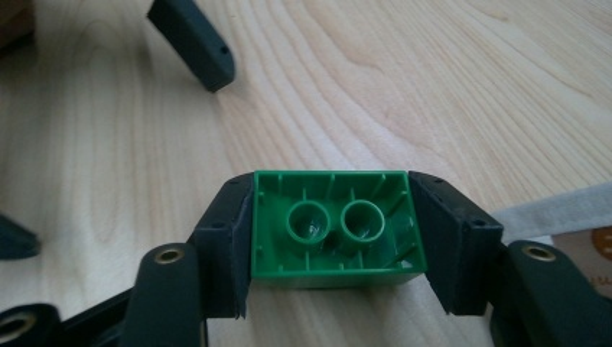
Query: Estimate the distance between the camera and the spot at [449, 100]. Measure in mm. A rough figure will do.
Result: 150 millimetres
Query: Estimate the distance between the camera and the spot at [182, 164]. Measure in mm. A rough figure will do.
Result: 123 millimetres
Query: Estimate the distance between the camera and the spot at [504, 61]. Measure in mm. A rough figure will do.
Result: 167 millimetres
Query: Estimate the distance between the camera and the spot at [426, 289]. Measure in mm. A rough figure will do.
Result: 105 millimetres
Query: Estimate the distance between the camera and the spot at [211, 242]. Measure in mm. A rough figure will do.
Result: 66 millimetres
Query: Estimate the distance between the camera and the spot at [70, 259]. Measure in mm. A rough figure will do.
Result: 102 millimetres
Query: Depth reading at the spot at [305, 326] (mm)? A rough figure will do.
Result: 96 millimetres
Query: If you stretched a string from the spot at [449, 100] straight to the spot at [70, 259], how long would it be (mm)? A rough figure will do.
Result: 166 millimetres
